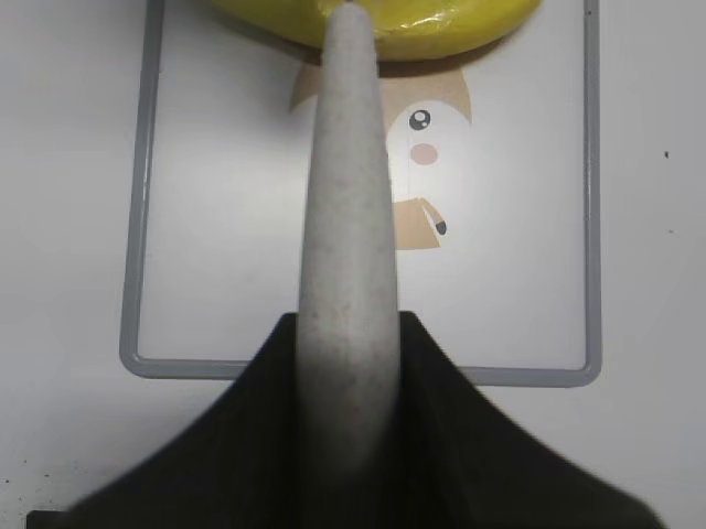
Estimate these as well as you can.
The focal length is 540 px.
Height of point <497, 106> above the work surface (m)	0.000
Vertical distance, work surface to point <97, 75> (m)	0.000
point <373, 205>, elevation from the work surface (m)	0.162
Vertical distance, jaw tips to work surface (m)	0.138
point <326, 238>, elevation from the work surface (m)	0.165
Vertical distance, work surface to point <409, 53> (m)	0.020
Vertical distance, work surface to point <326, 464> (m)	0.173
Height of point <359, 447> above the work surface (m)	0.174
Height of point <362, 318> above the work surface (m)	0.170
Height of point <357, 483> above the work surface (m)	0.175
